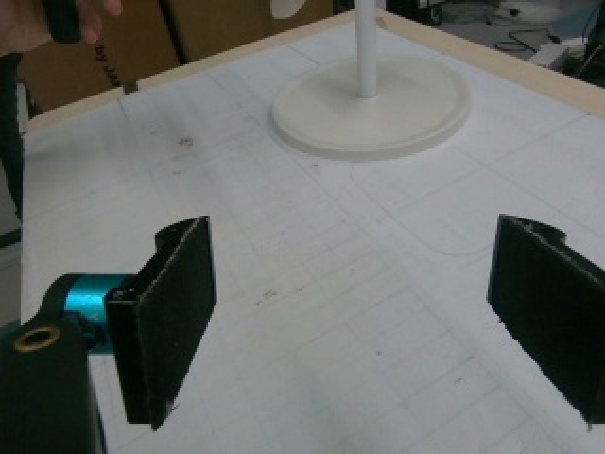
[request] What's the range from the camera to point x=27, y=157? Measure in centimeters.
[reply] 47.8cm
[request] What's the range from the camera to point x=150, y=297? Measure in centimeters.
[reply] 7.0cm
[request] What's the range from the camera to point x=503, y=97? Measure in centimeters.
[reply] 41.6cm
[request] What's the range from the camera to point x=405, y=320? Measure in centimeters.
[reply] 24.6cm
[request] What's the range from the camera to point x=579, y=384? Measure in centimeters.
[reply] 7.3cm
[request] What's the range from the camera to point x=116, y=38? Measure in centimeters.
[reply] 179.2cm
